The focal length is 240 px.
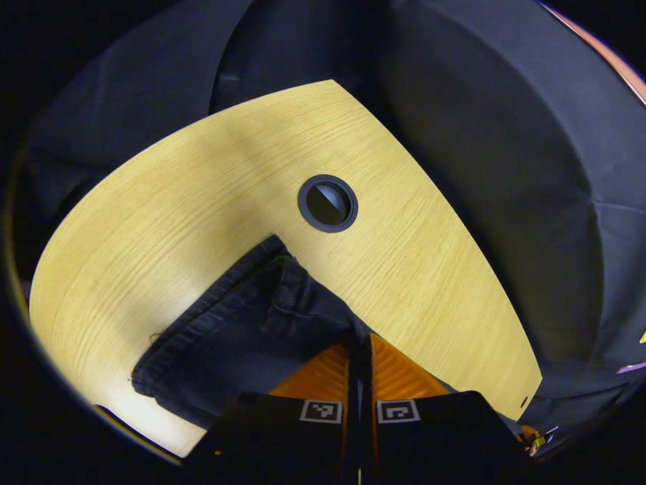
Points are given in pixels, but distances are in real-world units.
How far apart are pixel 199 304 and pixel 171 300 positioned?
25mm

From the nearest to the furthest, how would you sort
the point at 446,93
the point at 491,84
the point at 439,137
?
the point at 491,84, the point at 446,93, the point at 439,137

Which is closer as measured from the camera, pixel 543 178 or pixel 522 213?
pixel 543 178

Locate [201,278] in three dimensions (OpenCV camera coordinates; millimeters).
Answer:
(-90, 29, 153)

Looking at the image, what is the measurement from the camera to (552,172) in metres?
0.137

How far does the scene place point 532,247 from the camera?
216mm

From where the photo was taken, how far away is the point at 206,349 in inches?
5.11

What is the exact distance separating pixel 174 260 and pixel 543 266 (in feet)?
1.396

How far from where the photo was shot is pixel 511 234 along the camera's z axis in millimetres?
232

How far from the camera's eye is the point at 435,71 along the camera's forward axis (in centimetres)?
15.7

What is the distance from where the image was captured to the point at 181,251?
0.151 m

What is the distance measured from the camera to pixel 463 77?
14.0cm

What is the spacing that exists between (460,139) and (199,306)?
0.990 ft

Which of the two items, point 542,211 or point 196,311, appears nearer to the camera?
point 196,311

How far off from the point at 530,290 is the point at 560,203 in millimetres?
203

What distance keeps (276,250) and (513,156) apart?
252 millimetres

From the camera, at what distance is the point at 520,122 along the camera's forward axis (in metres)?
0.131

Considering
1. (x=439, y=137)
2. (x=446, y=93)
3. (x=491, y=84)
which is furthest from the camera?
(x=439, y=137)

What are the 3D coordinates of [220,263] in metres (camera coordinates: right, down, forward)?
(-0.077, 0.017, 0.161)

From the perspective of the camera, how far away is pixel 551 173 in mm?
138

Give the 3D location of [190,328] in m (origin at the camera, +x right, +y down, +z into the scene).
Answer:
(-0.093, 0.064, 0.131)

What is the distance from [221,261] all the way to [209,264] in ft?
0.033
